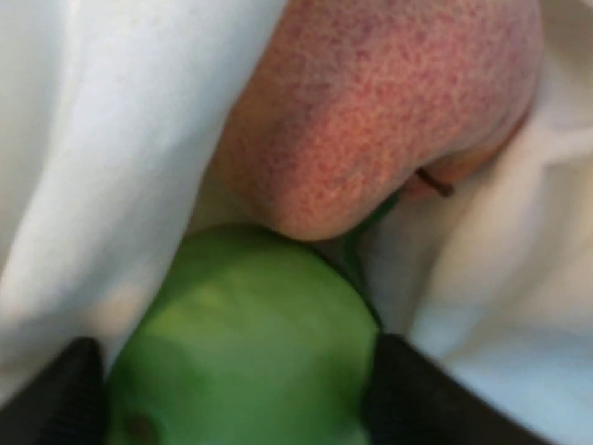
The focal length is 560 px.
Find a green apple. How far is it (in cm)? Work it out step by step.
Pixel: (241, 321)
Opposite edges: (133, 335), (377, 335)
Apparent span = 377 - 133 = 244 px
Physical span: about 5.0 cm
Depth = focal length * physical span / apparent span = 560 * 5.0 / 244 = 11.5 cm
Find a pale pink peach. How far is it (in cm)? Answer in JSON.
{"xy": [365, 112], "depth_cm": 10.0}
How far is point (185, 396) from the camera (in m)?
0.102
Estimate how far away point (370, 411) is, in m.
0.111
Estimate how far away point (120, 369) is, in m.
0.108
